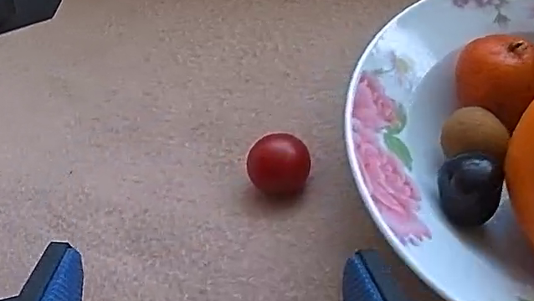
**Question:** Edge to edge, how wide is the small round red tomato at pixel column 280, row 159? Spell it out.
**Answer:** twenty-five millimetres

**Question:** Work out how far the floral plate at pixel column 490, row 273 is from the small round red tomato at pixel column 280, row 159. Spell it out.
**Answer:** eighty-eight millimetres

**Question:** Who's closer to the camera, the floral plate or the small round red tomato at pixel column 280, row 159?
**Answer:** the floral plate

